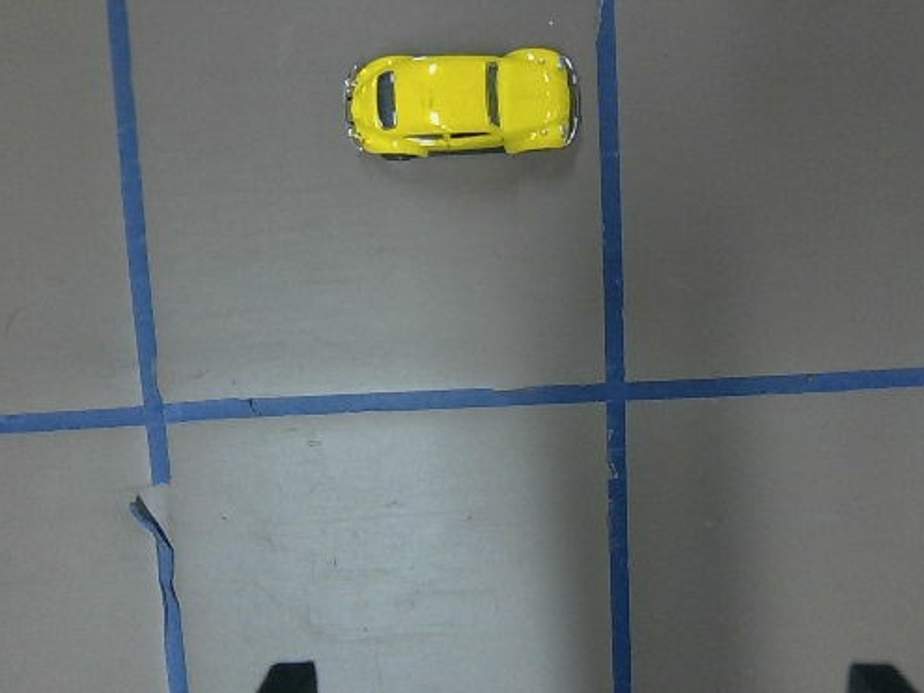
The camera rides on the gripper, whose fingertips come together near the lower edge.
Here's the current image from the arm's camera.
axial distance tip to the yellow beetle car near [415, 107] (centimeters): 26.5
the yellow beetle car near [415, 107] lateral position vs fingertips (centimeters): 5.7 left
